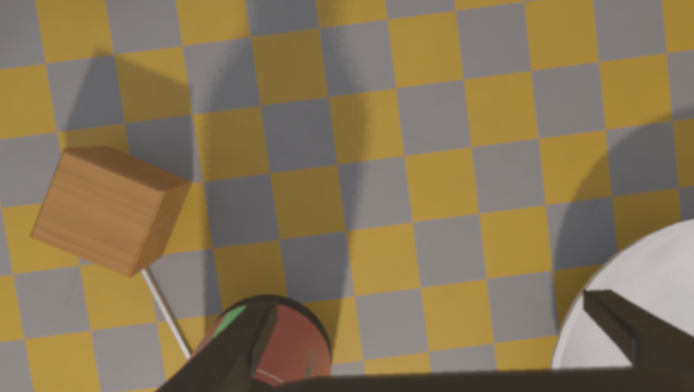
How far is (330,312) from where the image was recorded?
308mm

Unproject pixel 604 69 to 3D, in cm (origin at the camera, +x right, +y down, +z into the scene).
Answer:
(11.8, -5.8, 29.4)

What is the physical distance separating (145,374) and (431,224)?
0.152m

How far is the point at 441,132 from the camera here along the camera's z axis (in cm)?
29.8

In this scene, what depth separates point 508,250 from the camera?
0.304 m

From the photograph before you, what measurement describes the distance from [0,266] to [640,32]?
313mm

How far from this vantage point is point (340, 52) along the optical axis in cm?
29.5

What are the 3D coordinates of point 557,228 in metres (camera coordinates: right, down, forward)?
(0.098, 0.015, 0.302)

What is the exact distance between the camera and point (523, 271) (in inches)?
11.99

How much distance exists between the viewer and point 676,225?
0.254 metres

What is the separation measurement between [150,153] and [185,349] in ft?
0.303

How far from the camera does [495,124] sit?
0.976 feet

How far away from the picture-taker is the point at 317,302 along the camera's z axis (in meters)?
0.307

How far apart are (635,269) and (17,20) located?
0.984 feet
